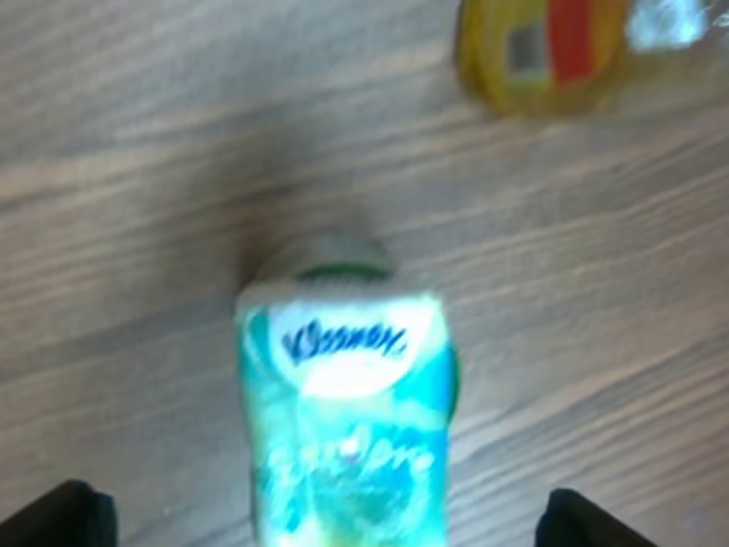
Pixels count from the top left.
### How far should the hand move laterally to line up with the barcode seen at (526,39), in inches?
Right: 2.4 in.

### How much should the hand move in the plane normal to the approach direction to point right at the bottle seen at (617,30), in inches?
Right: 2.6 in; up: 2.5 in.

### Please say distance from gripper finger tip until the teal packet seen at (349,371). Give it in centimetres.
6.0 cm.

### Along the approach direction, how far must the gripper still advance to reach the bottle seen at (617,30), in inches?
3.1 in.

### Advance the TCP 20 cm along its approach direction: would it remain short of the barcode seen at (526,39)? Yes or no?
No.

